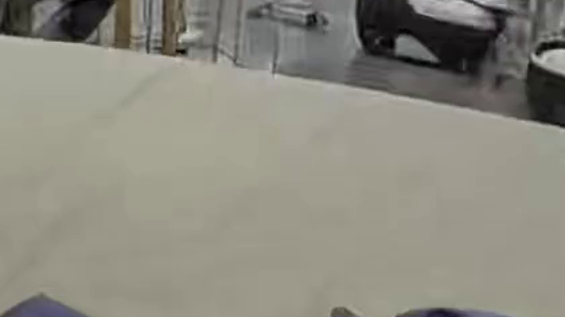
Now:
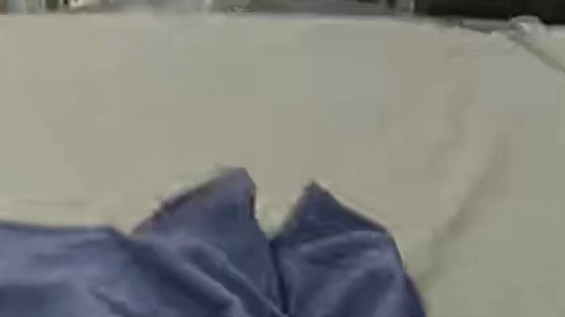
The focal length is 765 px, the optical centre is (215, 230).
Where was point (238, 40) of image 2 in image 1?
[423, 132]
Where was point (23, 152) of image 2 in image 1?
[211, 240]
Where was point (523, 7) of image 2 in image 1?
out of view
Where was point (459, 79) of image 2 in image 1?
out of view
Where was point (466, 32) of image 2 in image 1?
out of view
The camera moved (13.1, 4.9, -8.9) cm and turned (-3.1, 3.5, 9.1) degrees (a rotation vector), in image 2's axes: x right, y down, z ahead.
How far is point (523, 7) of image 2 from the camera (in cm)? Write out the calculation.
In image 1: out of view, so can't triangulate
Depth by eye ≈ 277.4 cm
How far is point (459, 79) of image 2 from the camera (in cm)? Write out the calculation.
In image 1: out of view, so can't triangulate
Depth by eye ≈ 87.6 cm
